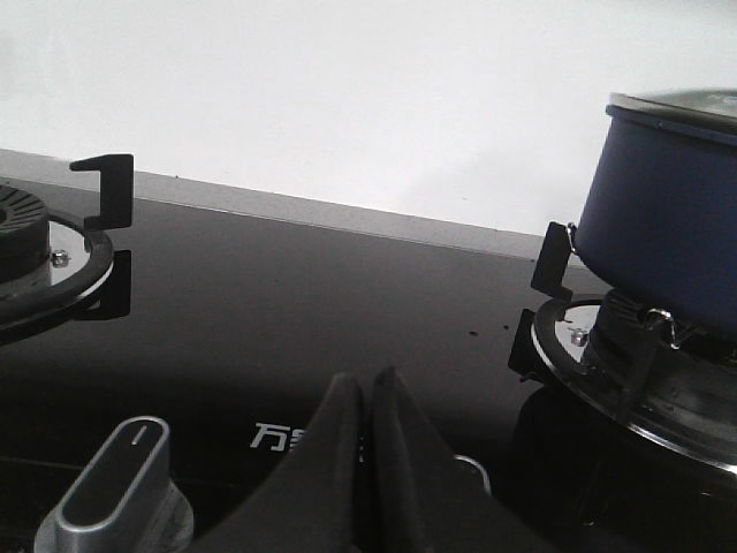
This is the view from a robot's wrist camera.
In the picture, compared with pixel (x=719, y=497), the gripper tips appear higher.
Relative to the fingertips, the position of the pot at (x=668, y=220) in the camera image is higher.
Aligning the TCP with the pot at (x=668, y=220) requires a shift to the right.
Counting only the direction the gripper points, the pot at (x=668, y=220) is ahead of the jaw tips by 14.5cm.
